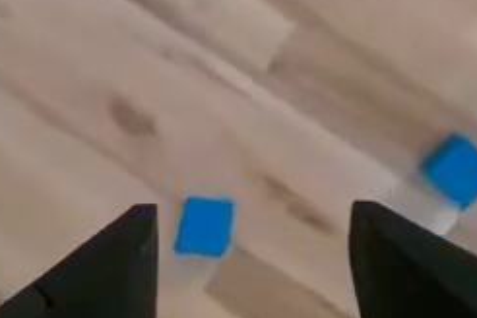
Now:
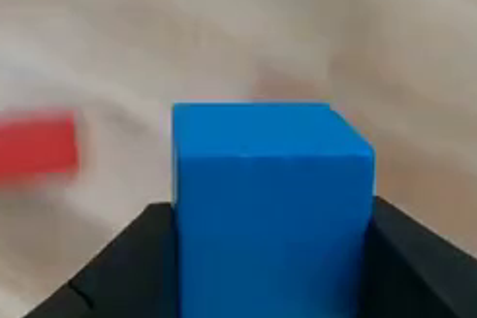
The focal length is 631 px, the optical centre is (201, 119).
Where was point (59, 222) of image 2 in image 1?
out of view
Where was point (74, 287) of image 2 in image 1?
on the gripper
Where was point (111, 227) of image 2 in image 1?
out of view
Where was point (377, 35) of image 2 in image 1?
out of view
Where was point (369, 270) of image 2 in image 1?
on the gripper
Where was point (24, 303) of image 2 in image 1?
out of view
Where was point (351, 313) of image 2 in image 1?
on the gripper
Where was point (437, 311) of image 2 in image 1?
on the gripper
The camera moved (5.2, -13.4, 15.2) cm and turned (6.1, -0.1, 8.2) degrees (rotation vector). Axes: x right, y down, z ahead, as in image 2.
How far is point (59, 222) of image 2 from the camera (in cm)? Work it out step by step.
In image 1: out of view, so can't triangulate
Depth ~ 25.5 cm
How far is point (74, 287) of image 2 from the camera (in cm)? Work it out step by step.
In image 1: it moves with the camera, so can't triangulate
Depth ~ 7.3 cm
